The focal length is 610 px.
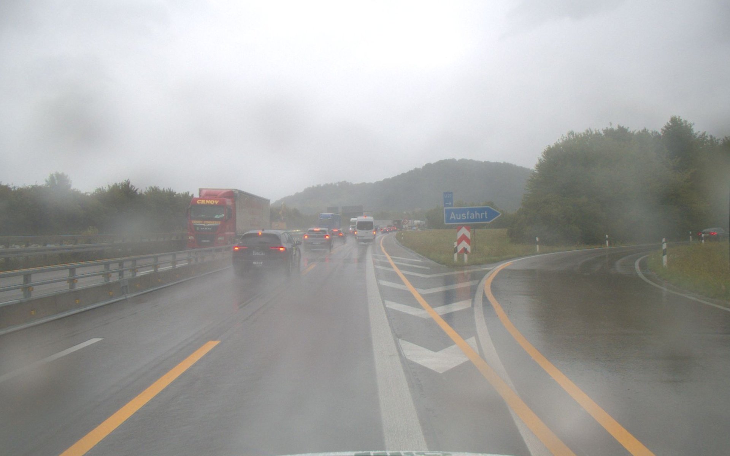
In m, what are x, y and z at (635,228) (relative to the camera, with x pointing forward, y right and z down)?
(64.60, 27.89, 0.38)

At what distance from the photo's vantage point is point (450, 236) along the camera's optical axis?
28.7 meters

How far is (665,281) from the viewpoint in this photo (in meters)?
19.7

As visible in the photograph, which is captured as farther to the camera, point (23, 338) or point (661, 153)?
point (661, 153)

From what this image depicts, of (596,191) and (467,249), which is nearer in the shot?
(467,249)

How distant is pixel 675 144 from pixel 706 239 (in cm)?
3286

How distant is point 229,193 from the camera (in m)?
41.6

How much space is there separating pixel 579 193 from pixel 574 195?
44.6 inches

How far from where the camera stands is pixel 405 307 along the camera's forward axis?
94.0ft

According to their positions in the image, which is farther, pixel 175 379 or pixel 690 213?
pixel 690 213

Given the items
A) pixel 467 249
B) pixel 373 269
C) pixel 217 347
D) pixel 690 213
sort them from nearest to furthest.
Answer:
pixel 217 347 → pixel 373 269 → pixel 467 249 → pixel 690 213

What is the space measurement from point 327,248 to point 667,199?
158ft

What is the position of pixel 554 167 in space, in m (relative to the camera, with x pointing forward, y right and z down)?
(63.53, 18.97, -5.66)

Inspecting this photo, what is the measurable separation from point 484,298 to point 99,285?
19.2 meters

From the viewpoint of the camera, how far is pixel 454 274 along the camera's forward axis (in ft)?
93.7

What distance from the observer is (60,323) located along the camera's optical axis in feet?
34.3

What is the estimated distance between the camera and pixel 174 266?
1687 cm

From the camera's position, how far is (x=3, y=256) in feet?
30.2

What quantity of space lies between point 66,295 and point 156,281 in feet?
14.8

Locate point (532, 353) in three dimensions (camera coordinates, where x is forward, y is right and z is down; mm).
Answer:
(7660, 2018, 1535)

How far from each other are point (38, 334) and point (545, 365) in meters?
7.53

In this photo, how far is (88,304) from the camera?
1119 cm

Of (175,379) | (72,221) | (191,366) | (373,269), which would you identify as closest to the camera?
(175,379)
